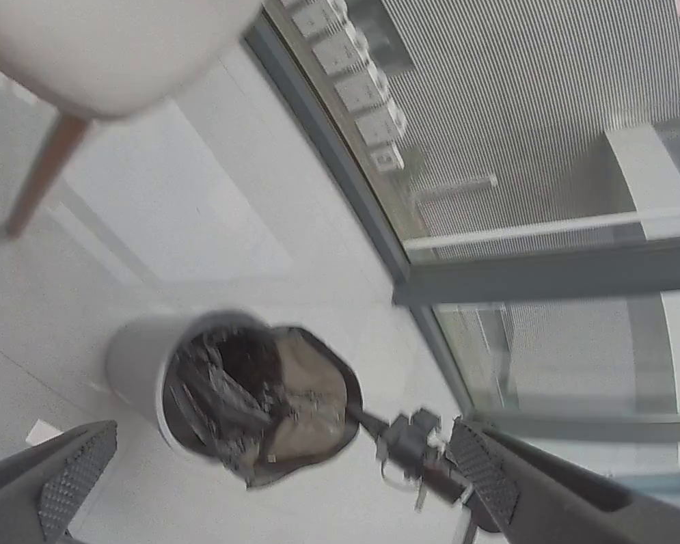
Find the depth of the surface at (18, 239).
394 millimetres
Please identify which of the surface at (303, 240) and the surface at (403, 284) is nearest the camera.
the surface at (303, 240)
Report the depth value at the surface at (463, 197).
1114 millimetres
For this image, is the surface at (238, 54) less than 400 millimetres away from the camera?
no
